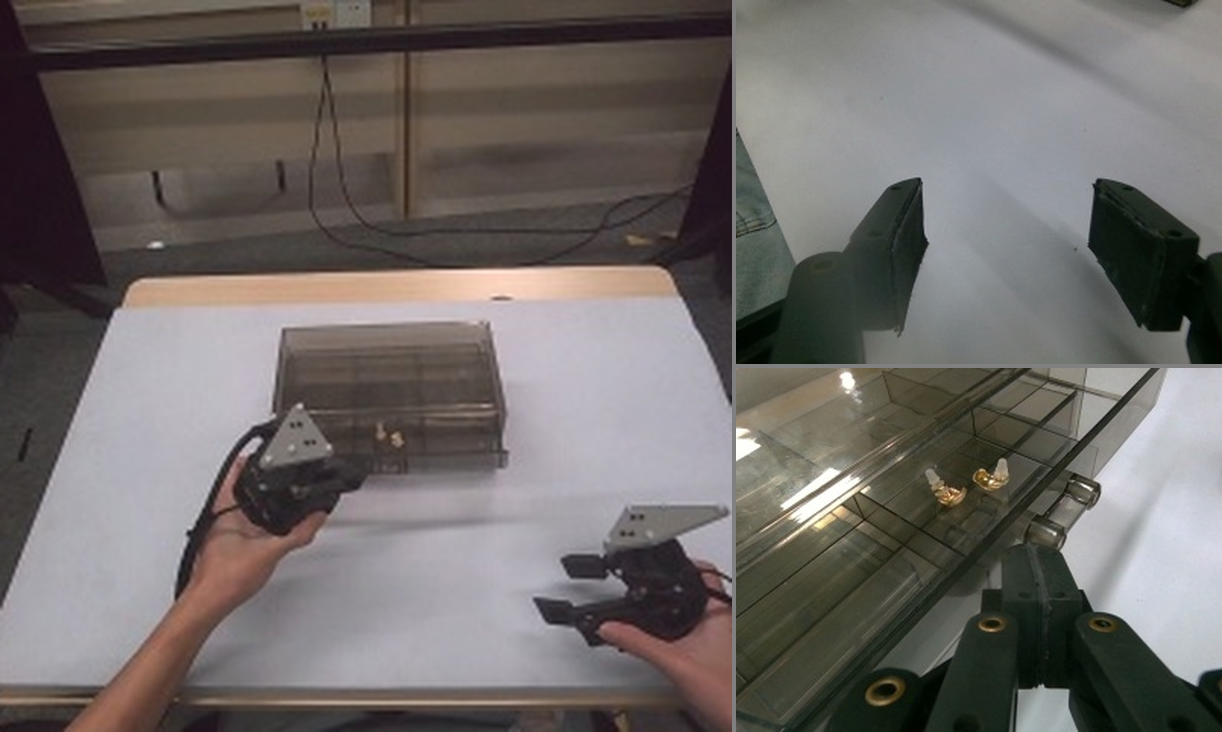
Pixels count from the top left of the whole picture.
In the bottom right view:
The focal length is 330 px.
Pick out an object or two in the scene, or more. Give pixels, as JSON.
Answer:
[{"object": "earrings", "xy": [988, 481]}]

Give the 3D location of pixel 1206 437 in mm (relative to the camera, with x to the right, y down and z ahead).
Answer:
(197, -98, 272)

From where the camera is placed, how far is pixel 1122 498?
9.18 inches

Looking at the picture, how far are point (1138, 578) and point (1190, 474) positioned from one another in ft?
0.373

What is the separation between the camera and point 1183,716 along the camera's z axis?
4.5 centimetres

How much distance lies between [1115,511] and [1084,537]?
0.034 meters

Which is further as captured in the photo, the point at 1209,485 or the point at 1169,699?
the point at 1209,485

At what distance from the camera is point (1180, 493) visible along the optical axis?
0.764 ft

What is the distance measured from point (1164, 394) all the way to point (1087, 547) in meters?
0.224

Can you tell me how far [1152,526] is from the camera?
0.707ft

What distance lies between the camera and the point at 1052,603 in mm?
75

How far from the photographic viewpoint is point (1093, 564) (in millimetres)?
200

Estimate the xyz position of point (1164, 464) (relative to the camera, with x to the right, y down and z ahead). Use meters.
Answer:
(0.149, -0.069, 0.253)

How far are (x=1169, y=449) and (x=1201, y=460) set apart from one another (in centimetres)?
2.6

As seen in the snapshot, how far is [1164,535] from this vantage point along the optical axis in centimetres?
21.0

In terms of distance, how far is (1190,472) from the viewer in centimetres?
24.7

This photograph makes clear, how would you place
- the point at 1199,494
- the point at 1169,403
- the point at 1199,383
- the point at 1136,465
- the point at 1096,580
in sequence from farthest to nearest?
1. the point at 1199,383
2. the point at 1169,403
3. the point at 1136,465
4. the point at 1199,494
5. the point at 1096,580

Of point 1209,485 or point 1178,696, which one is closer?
point 1178,696
